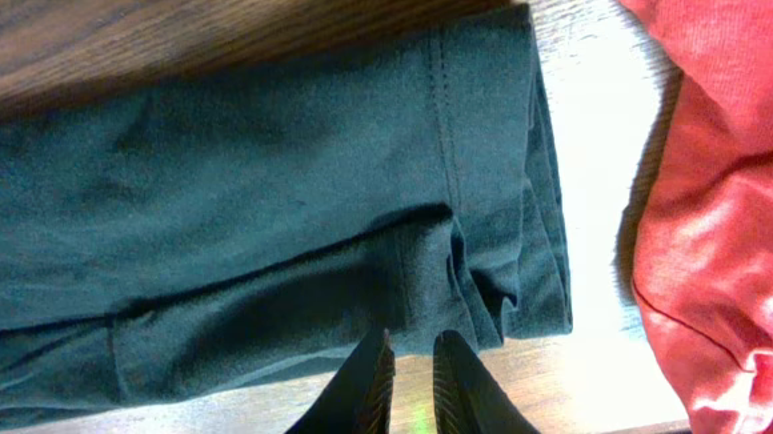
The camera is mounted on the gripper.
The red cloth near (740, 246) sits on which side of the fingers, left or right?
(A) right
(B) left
A

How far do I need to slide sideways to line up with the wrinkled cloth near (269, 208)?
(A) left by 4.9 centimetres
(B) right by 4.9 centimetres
A

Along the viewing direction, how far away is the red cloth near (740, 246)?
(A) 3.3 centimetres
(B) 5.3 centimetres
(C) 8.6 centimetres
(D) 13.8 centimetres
D

